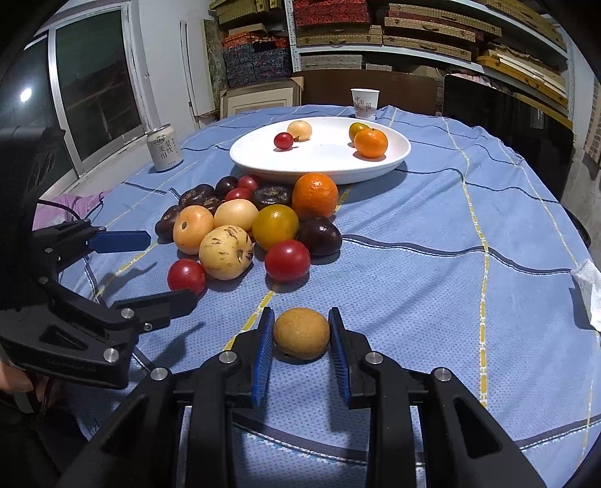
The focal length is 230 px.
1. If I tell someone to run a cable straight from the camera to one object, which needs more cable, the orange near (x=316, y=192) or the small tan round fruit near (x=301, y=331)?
the orange
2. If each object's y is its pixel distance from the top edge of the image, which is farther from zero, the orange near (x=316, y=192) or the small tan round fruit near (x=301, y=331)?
the small tan round fruit
